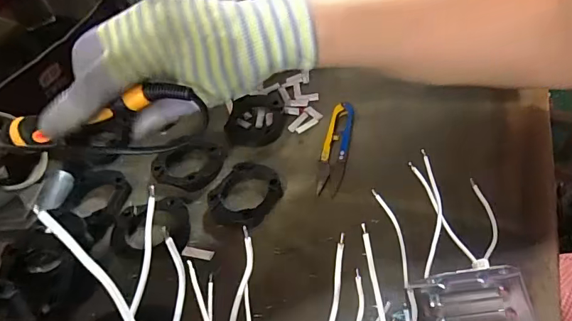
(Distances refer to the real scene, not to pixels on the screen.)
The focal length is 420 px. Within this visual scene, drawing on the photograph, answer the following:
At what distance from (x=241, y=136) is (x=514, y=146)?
0.778ft

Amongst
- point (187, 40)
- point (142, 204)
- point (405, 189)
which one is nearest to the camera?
point (187, 40)

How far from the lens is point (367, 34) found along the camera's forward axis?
28.7 centimetres

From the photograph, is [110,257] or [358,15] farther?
[110,257]

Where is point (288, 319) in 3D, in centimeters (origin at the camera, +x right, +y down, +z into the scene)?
(0.3, 10.2, 27.2)

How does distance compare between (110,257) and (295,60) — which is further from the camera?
(110,257)

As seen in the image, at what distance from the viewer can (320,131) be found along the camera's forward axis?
0.384m

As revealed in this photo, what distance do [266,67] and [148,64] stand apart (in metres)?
0.073

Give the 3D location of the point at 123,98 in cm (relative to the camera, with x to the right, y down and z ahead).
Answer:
(-9.9, -3.9, 27.3)

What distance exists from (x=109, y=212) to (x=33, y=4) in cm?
31.2

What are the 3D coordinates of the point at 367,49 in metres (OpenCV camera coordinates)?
(0.058, -0.079, 0.292)

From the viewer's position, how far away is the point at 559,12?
0.861 feet

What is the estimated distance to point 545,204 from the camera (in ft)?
0.922

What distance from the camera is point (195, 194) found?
14.17 inches

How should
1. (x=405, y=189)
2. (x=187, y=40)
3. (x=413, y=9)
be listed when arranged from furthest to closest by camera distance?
(x=405, y=189)
(x=413, y=9)
(x=187, y=40)

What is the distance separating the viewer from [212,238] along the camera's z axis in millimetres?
328

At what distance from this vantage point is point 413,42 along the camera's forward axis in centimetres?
28.9

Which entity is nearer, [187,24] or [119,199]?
[187,24]

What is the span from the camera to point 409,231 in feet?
0.905

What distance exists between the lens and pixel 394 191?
319mm

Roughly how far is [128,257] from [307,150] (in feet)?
0.532

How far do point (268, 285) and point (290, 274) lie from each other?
0.017m

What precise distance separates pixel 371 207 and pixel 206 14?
6.88 inches
